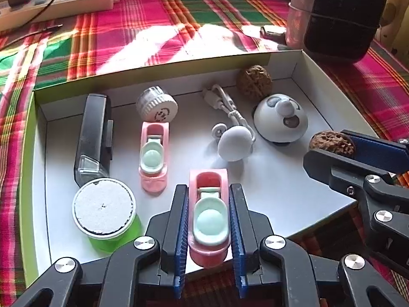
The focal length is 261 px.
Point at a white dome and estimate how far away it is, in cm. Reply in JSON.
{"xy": [278, 124], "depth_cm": 19.1}
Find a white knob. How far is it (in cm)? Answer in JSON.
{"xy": [234, 144], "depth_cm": 17.1}
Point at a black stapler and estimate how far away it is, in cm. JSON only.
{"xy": [93, 134], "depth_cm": 15.3}
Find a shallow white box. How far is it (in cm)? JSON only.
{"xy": [38, 159], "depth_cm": 14.9}
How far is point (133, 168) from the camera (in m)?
0.17
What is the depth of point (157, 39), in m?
0.28
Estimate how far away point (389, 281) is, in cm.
12.9
